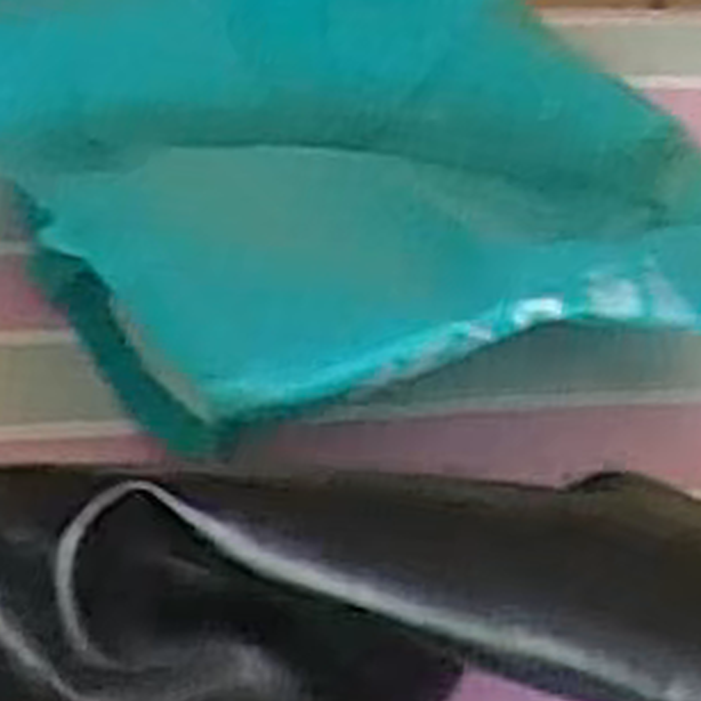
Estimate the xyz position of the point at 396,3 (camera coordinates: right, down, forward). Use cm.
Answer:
(2.3, -17.8, 88.1)

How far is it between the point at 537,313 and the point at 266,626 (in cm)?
16.3

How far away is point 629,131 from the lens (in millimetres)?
857

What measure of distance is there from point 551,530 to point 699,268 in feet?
0.612

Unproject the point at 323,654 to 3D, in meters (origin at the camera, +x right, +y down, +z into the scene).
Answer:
(-0.010, 0.103, 0.583)

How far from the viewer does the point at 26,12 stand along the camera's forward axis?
0.881 metres

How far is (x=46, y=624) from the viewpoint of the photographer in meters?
0.543

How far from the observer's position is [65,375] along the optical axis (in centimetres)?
72.2

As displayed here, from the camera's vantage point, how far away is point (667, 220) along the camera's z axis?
756mm

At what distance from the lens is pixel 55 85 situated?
86.7 centimetres

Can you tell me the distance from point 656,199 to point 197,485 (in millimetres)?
324

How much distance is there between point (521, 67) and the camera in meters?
0.878

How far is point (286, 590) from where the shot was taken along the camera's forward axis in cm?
55.6

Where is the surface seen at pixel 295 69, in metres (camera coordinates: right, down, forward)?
(-0.027, -0.140, 0.853)

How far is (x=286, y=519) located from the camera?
55.1 centimetres
